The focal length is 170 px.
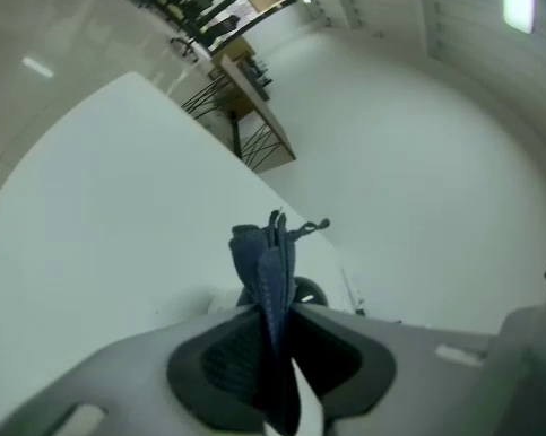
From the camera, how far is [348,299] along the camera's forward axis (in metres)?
0.708

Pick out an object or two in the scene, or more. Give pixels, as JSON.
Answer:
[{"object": "cloth", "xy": [265, 263]}]

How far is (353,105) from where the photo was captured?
4.698ft

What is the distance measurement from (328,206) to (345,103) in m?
1.178

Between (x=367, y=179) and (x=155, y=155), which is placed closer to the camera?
(x=155, y=155)

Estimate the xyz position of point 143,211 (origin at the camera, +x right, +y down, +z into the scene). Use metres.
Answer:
(-0.131, -0.007, 0.147)

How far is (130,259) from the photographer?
119mm

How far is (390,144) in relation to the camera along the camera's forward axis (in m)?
1.119

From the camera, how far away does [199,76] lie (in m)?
2.227

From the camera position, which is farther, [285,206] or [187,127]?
[285,206]

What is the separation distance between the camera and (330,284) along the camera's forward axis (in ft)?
1.901

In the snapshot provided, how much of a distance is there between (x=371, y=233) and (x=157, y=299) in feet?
3.728

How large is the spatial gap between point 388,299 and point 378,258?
252 millimetres

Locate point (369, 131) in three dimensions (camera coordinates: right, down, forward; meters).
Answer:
(0.814, -0.737, 1.254)

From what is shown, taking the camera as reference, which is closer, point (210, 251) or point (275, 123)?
point (210, 251)

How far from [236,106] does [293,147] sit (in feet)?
4.946

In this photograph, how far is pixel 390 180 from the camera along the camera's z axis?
1041 millimetres

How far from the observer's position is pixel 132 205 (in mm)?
139
